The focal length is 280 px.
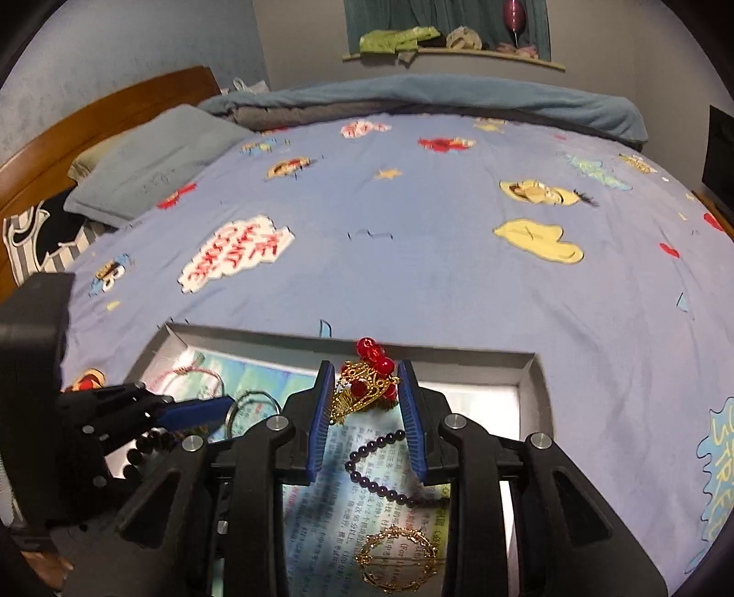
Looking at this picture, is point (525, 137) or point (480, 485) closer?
point (480, 485)

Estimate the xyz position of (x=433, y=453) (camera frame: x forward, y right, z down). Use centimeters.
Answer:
(6.8, 1.9, 4.1)

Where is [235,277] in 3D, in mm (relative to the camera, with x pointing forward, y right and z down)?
(291, -143, -27)

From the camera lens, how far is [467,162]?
0.429 meters

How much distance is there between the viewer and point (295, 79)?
168.1cm

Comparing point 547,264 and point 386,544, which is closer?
point 386,544

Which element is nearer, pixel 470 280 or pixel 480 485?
pixel 480 485

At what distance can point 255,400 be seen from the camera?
0.587 ft

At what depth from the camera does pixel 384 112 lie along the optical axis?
0.830 meters

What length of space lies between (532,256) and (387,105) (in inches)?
34.09

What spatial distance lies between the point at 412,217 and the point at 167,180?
71.6 cm

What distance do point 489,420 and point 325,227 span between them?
0.909ft

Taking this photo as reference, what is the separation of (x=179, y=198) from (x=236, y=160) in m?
0.213

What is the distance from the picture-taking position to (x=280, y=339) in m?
0.177

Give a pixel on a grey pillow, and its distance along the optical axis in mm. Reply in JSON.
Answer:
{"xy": [152, 161], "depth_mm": 617}

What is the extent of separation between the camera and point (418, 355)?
0.153 meters

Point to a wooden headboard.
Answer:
(106, 106)

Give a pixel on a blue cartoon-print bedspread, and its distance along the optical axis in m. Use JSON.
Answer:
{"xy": [413, 239], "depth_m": 0.282}

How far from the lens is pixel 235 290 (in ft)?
0.901

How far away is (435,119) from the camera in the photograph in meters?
0.731
